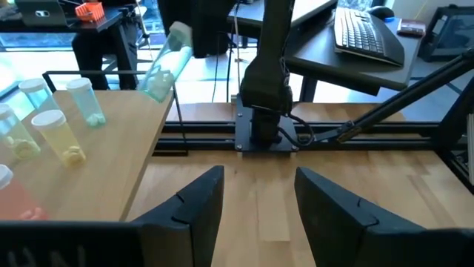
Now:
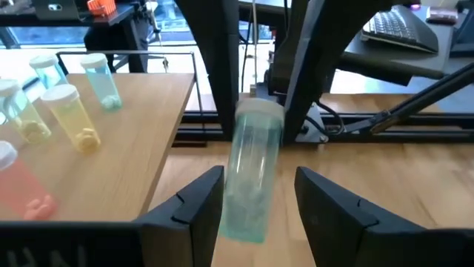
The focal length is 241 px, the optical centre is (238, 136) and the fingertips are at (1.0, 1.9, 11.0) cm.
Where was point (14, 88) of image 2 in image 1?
[8, 112]
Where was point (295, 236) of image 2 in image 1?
[265, 238]
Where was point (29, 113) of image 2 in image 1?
[20, 130]
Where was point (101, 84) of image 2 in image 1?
[86, 104]
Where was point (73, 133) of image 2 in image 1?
[61, 151]
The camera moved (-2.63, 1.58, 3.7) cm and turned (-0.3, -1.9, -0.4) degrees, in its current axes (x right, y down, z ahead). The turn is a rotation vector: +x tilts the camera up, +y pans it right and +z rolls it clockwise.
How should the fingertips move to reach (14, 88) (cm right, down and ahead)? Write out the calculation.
In image 1: (8, 112)
Lens distortion: small
Corrected for the turn = (8, 112) rotated by (0.3, 1.9, 0.4) degrees = (23, 110)
Shift in y = 110 - 88 = 22 px
Pixels from centre = 110 - 136 = -26 px
Depth = (focal length * move down - pixels from centre * move ahead) / shift = (241 * 1.58 - (-26) * 3.7) / 22 = (380.78 - (-96.2)) / 22 = 476.98 / 22 = 21.7 cm
Right of the camera ~ -20.5 cm
Down from the camera ~ -4.3 cm
Offset = (right, down, depth) - fingertips = (-20.5, -4.3, 21.7) - (1.0, 1.9, 11.0) = (-21.5, -6.2, 10.7) cm
Is that point where the fingertips would close? no
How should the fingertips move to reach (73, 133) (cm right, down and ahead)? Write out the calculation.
In image 1: (61, 151)
Lens distortion: small
Corrected for the turn = (61, 151) rotated by (0.3, 1.9, 0.4) degrees = (73, 148)
Shift in y = 148 - 133 = 15 px
Pixels from centre = 148 - 136 = 12 px
Depth = (focal length * move down - pixels from centre * move ahead) / shift = (241 * 1.58 - 12 * 3.7) / 15 = (380.78 - 44.4) / 15 = 336.38 / 15 = 22.4 cm
Right of the camera ~ -15.5 cm
Down from the camera ~ -0.3 cm
Offset = (right, down, depth) - fingertips = (-15.5, -0.3, 22.4) - (1.0, 1.9, 11.0) = (-16.5, -2.2, 11.4) cm
Is that point where the fingertips would close? no
